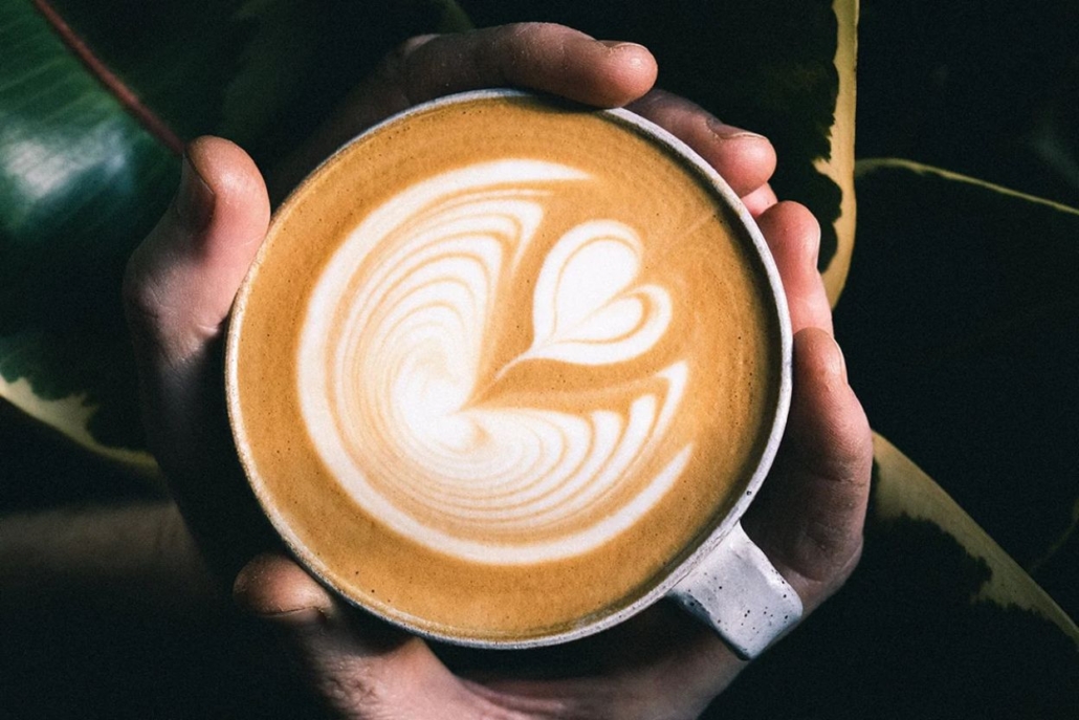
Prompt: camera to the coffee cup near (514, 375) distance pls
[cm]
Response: The coffee cup near (514, 375) appears at a camera distance of 26.5 centimeters.

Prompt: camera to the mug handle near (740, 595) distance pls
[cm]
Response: The mug handle near (740, 595) appears at a camera distance of 25.5 centimeters.

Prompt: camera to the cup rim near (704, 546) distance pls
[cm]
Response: The cup rim near (704, 546) appears at a camera distance of 25.2 centimeters.

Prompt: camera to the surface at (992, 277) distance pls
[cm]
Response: The surface at (992, 277) appears at a camera distance of 29.9 centimeters.

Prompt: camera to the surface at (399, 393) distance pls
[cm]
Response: The surface at (399, 393) appears at a camera distance of 26.5 centimeters.

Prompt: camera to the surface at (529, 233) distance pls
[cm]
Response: The surface at (529, 233) appears at a camera distance of 26.6 centimeters.

